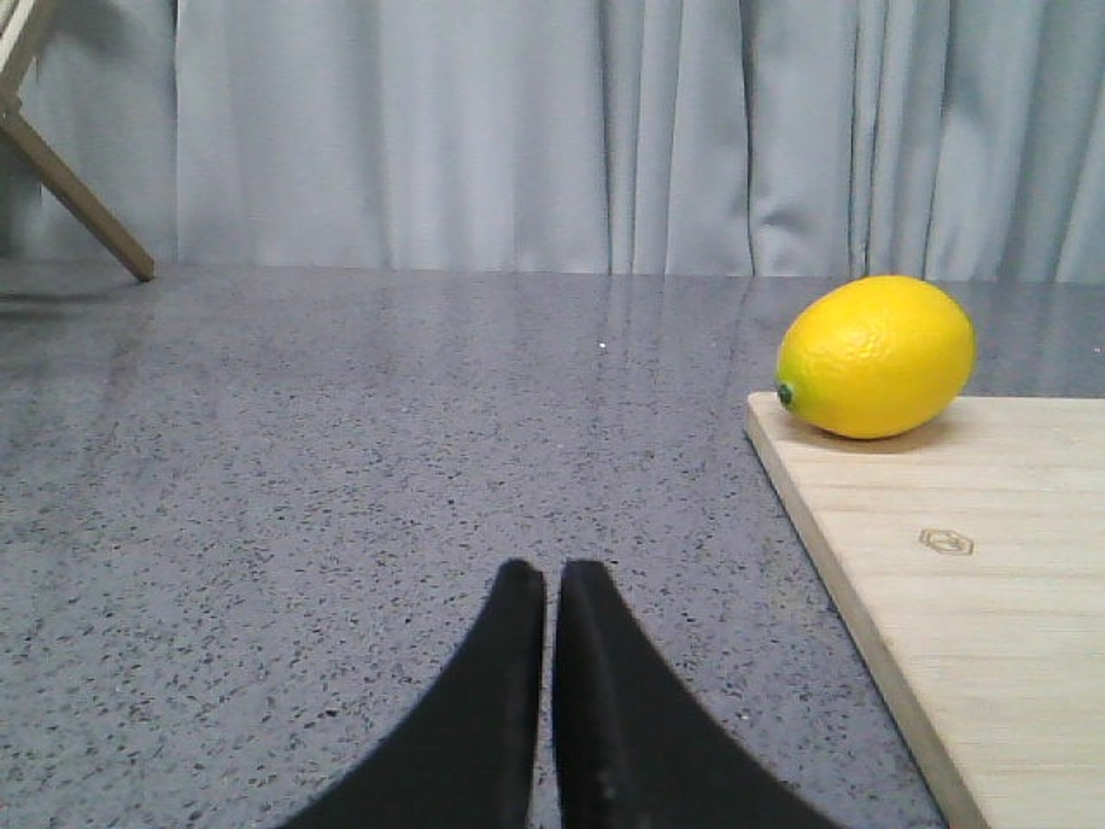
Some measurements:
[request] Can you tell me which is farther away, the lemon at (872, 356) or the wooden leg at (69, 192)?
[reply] the wooden leg
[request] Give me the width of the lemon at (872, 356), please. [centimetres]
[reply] 7.9 cm
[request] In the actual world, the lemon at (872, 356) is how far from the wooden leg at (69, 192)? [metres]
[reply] 0.518 m
